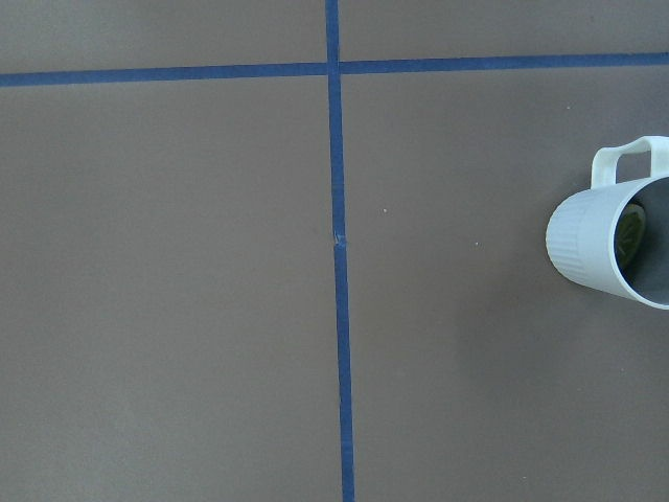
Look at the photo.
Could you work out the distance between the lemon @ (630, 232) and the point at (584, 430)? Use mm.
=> 165 millimeters
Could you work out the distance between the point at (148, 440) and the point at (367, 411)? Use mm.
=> 180 millimeters
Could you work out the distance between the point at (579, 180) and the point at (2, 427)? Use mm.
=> 508 millimeters
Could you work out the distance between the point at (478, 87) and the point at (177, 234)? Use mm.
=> 266 millimeters
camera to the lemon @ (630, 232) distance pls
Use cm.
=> 36.9 centimeters
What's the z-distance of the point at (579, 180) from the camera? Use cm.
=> 38.8 centimeters
